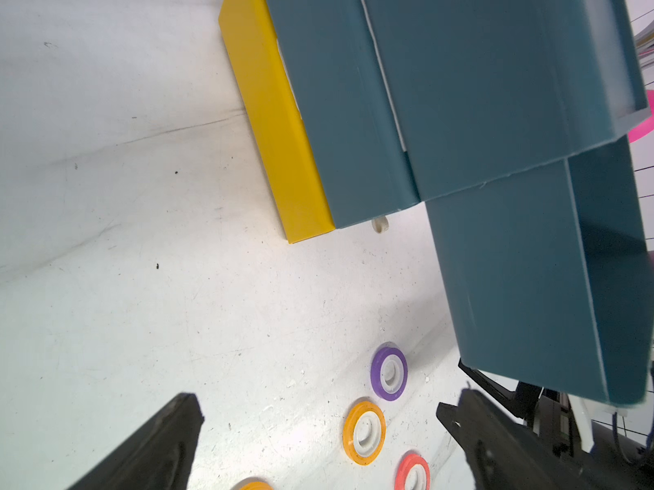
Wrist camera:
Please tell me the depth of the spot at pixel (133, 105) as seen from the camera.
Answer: Around 20.1 cm.
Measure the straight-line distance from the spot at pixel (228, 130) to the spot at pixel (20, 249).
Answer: Around 16.3 cm.
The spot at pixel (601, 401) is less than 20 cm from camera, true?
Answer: Yes.
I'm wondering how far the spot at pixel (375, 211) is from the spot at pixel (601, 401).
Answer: Around 12.4 cm.
